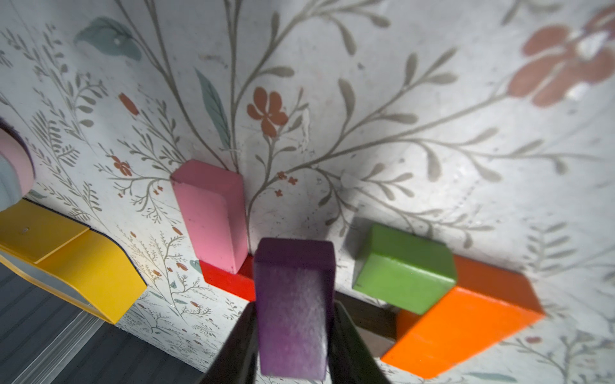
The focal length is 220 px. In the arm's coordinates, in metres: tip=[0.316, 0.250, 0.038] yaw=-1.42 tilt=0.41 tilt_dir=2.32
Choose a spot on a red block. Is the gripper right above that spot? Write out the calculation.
Red block: at (229, 278)
Going straight down, the gripper lands at: (299, 311)
Offset right in the image ≈ -0.052 m
Offset up in the image ≈ -0.029 m (measured parallel to the ground, though from here the point appears above the landing spot)
Image right, in the arm's axes = (cos(yaw), sin(yaw)) = (cos(-1.42), sin(-1.42)) = (0.150, -0.989)
Image up, in the arm's axes = (-sin(yaw), cos(yaw)) = (0.989, 0.150)
Move = offset right × image right + offset up × image up = -0.052 × (0.150, -0.989) + (-0.029) × (0.989, 0.150) = (-0.036, 0.047) m
Target = tip + move = (0.316, 0.250) + (-0.036, 0.047) = (0.280, 0.297) m
Distance to move = √((-0.036)² + 0.047²) = 0.059 m
Lined up (within 0.02 m)? 0.059 ≥ 0.02, so no
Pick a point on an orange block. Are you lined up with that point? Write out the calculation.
Orange block: at (466, 318)
Going straight down, the gripper lands at: (299, 311)
Offset right in the image ≈ 0.066 m
Offset up in the image ≈ 0.005 m (measured parallel to the ground, though from here the point appears below the landing spot)
Image right, in the arm's axes = (cos(yaw), sin(yaw)) = (cos(-1.42), sin(-1.42)) = (0.150, -0.989)
Image up, in the arm's axes = (-sin(yaw), cos(yaw)) = (0.989, 0.150)
Move = offset right × image right + offset up × image up = 0.066 × (0.150, -0.989) + 0.005 × (0.989, 0.150) = (0.015, -0.065) m
Target = tip + move = (0.316, 0.250) + (0.015, -0.065) = (0.331, 0.185) m
Distance to move = √(0.015² + (-0.065)²) = 0.067 m
Lined up (within 0.02 m)? 0.067 ≥ 0.02, so no
